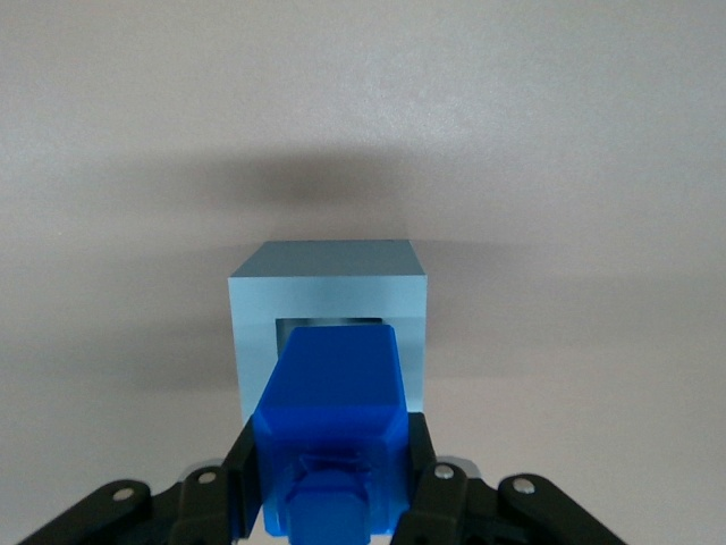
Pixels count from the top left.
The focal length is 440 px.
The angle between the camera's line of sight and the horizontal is 74°.
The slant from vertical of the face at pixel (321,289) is 89°.
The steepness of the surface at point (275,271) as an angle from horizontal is 89°.
